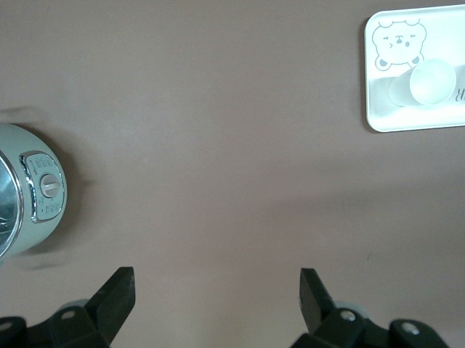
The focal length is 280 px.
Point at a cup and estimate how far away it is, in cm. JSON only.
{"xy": [429, 83], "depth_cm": 47.2}
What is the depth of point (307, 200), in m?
0.566
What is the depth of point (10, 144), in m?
0.449
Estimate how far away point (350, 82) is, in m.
0.539
